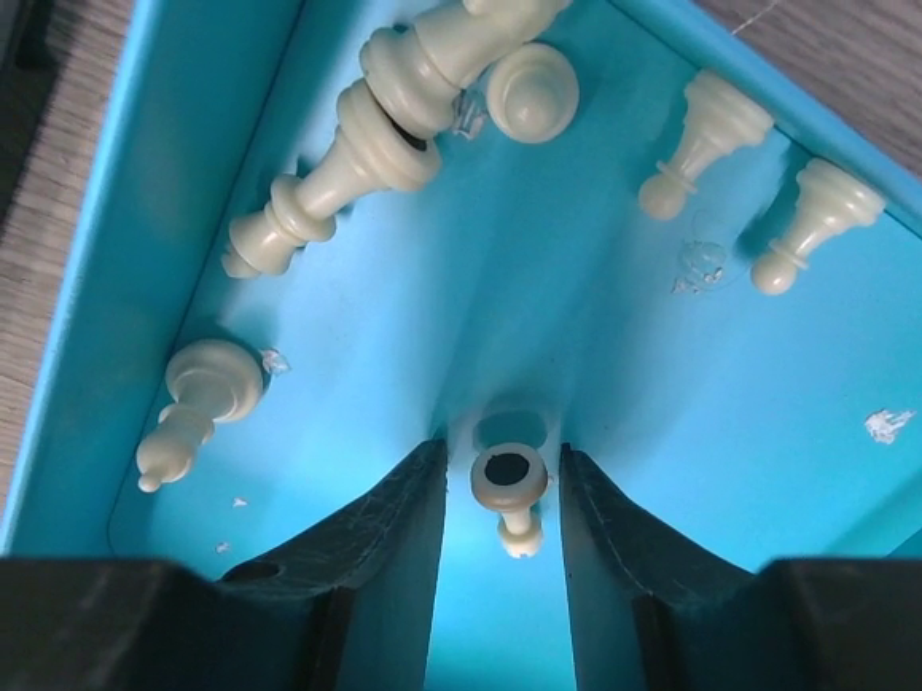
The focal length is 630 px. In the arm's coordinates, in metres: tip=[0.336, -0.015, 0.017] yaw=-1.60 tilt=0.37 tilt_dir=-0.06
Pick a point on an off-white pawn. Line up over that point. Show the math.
Off-white pawn: at (723, 123)
Going straight down, the gripper lands at: (500, 456)
Error right in the image ≈ 0.036 m
Error up in the image ≈ 0.077 m
Image right, in the arm's axes = (cos(yaw), sin(yaw)) = (cos(-1.60), sin(-1.60)) = (-0.029, -1.000)
Image up, in the arm's axes = (-sin(yaw), cos(yaw)) = (1.000, -0.029)
Move = error right × image right + error up × image up = 0.036 × (-0.029, -1.000) + 0.077 × (1.000, -0.029) = (0.076, -0.038) m
Goal = tip + move = (0.336, -0.015) + (0.076, -0.038) = (0.412, -0.053) m
Length of the move = √(0.076² + (-0.038)²) = 0.085 m
Lined up before moving (within 0.02 m)? 0.085 ≥ 0.02, so no
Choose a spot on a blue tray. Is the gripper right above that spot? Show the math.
Blue tray: at (503, 301)
Going straight down, the gripper lands at: (500, 456)
Error right in the image ≈ 0.001 m
Error up in the image ≈ 0.040 m
Image right, in the arm's axes = (cos(yaw), sin(yaw)) = (cos(-1.60), sin(-1.60)) = (-0.029, -1.000)
Image up, in the arm's axes = (-sin(yaw), cos(yaw)) = (1.000, -0.029)
Move = error right × image right + error up × image up = 0.001 × (-0.029, -1.000) + 0.040 × (1.000, -0.029) = (0.040, -0.002) m
Goal = tip + move = (0.336, -0.015) + (0.040, -0.002) = (0.376, -0.017) m
Length of the move = √(0.040² + (-0.002)²) = 0.040 m
Lined up (within 0.02 m)? 0.040 ≥ 0.02, so no
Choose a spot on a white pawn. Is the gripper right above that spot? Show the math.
White pawn: at (214, 381)
Going straight down, the gripper lands at: (500, 456)
Error right in the image ≈ -0.060 m
Error up in the image ≈ 0.026 m
Image right, in the arm's axes = (cos(yaw), sin(yaw)) = (cos(-1.60), sin(-1.60)) = (-0.029, -1.000)
Image up, in the arm's axes = (-sin(yaw), cos(yaw)) = (1.000, -0.029)
Move = error right × image right + error up × image up = -0.060 × (-0.029, -1.000) + 0.026 × (1.000, -0.029) = (0.028, 0.059) m
Goal = tip + move = (0.336, -0.015) + (0.028, 0.059) = (0.364, 0.044) m
Length of the move = √(0.028² + 0.059²) = 0.065 m
Lined up (within 0.02 m)? 0.065 ≥ 0.02, so no
